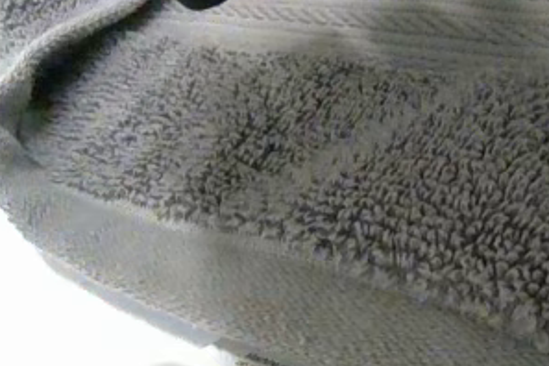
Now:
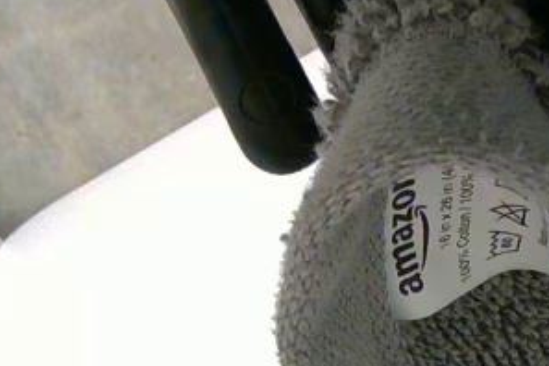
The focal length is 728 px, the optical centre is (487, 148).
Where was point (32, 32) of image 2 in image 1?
out of view
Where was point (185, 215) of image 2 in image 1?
out of view
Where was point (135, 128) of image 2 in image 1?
out of view
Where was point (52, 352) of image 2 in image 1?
out of view
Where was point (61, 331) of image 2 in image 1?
out of view
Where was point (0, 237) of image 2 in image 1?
out of view
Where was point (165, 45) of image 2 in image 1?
out of view
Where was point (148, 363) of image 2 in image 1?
out of view
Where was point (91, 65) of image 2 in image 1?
out of view
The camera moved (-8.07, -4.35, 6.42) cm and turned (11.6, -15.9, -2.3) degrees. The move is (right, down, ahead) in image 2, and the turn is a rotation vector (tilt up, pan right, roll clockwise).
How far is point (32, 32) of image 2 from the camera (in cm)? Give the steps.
Same point in image 1: out of view, so can't triangulate
Depth ~ 62.2 cm
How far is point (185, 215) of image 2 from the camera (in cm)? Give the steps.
Same point in image 1: out of view, so can't triangulate
Depth ~ 46.6 cm
